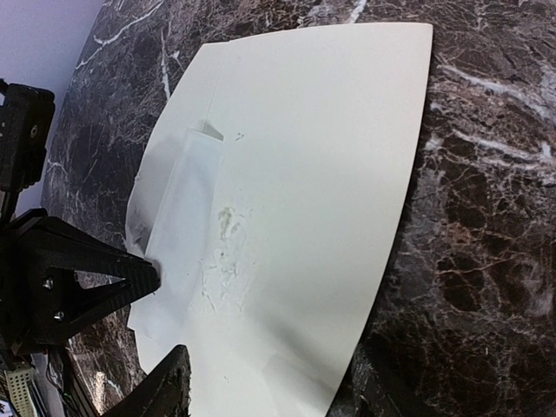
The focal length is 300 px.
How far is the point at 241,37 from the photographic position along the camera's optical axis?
0.146 metres

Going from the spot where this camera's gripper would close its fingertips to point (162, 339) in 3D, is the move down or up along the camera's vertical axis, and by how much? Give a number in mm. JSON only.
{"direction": "down", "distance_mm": 26}

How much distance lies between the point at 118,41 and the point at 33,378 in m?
0.782

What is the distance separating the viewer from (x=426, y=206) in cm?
8.8

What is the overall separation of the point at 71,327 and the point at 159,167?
110 mm

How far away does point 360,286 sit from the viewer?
0.097 m

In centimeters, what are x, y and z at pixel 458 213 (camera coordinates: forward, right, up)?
(8.1, 5.9, -0.1)

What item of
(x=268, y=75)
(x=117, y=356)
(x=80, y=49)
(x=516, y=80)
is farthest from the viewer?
(x=80, y=49)

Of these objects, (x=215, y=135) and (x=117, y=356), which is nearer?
(x=215, y=135)

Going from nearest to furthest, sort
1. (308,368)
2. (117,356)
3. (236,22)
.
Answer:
1. (308,368)
2. (236,22)
3. (117,356)

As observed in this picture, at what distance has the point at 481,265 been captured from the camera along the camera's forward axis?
0.075 meters

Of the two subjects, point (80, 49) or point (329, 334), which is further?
point (80, 49)

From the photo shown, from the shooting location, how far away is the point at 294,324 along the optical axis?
0.109 meters

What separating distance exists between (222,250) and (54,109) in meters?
0.125

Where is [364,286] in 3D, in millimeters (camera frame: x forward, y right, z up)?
(96, 32, -26)

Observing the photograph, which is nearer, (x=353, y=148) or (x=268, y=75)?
(x=353, y=148)

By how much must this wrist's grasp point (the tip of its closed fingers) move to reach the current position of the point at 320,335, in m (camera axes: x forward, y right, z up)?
(0.009, 0.018, 0.005)

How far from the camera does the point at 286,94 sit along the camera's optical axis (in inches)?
4.84

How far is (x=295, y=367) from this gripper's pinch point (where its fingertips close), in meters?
0.019

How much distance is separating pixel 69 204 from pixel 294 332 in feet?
1.015

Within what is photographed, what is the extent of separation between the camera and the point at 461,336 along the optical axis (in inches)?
2.98

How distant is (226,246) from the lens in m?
0.133

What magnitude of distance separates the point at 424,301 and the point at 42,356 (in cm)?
63.5

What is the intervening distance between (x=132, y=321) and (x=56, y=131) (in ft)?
1.263

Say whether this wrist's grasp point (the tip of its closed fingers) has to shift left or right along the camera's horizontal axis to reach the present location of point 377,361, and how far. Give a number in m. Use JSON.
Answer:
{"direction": "right", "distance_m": 0.032}

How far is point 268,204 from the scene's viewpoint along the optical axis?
12.2 cm

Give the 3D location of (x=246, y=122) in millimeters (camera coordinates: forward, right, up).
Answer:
(135, -11, 40)
